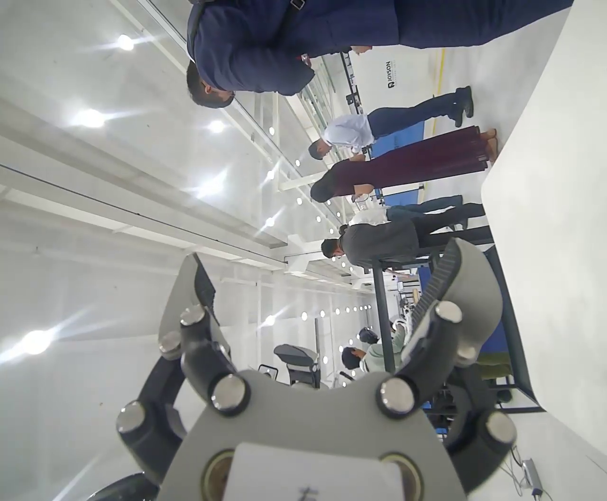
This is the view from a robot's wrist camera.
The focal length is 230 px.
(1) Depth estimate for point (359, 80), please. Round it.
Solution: 3.0 metres
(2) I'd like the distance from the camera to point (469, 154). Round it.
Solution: 1.7 metres
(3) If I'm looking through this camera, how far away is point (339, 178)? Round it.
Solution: 2.1 metres
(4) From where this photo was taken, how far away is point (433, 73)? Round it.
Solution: 2.9 metres
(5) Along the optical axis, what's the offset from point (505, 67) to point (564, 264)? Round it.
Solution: -1.1 metres
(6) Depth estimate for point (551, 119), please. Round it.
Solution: 0.3 metres
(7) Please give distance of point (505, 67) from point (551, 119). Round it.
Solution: 1.8 metres
